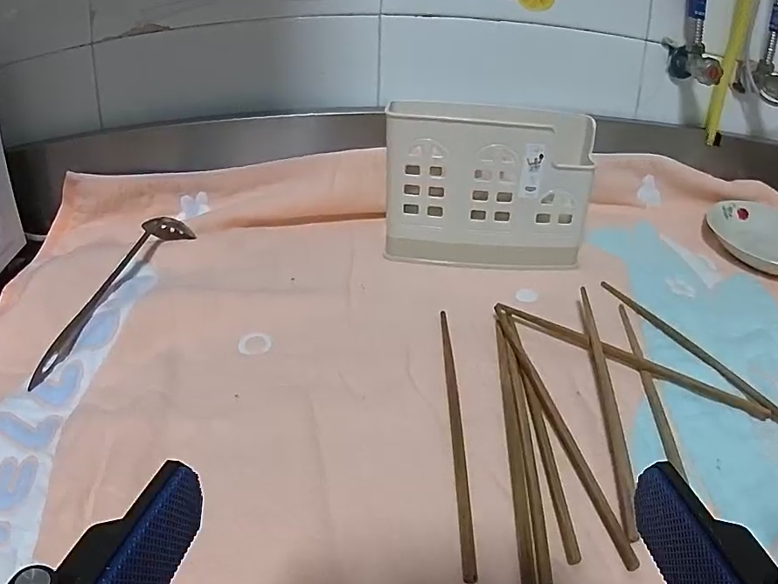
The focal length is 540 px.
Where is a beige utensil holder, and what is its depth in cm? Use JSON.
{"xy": [488, 192], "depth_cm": 47.3}
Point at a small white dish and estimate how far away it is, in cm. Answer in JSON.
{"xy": [767, 240], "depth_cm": 59.6}
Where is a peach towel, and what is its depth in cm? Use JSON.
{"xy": [282, 380], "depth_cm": 36.5}
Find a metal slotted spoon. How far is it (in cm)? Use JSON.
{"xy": [107, 293], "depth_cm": 42.3}
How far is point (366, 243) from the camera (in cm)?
54.3
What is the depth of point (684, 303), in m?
0.48
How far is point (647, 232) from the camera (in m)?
0.61
